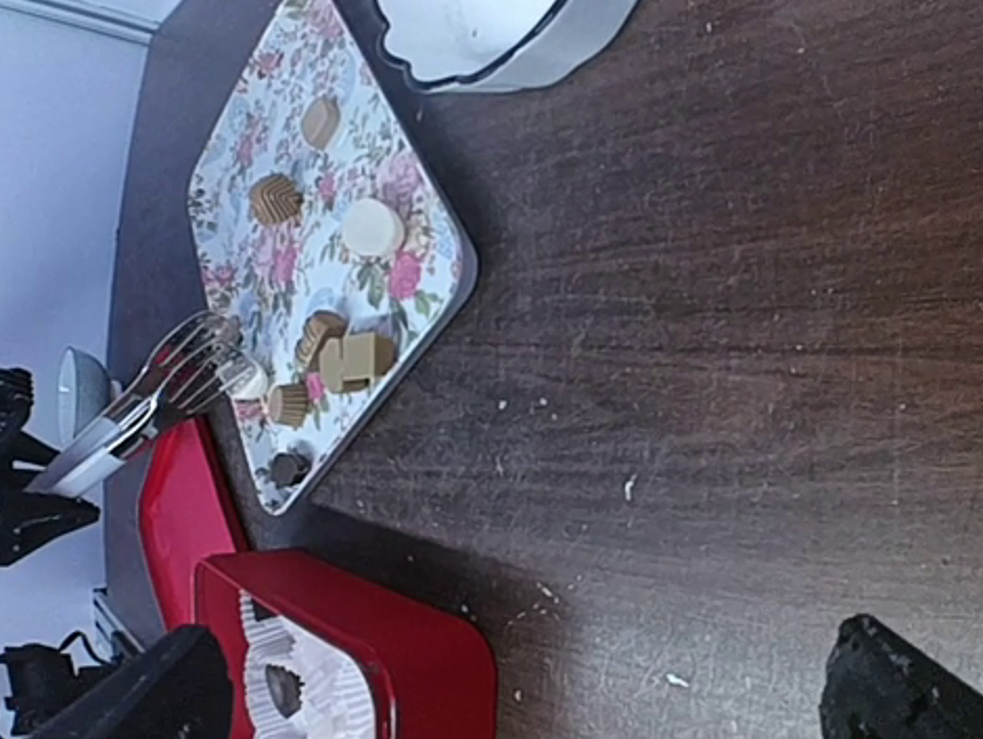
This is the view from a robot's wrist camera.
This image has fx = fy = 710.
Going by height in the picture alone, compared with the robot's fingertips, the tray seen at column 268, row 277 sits higher.
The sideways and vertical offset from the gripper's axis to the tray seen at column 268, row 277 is 16 cm left and 7 cm down.
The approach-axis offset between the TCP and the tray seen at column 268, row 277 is 33 cm.
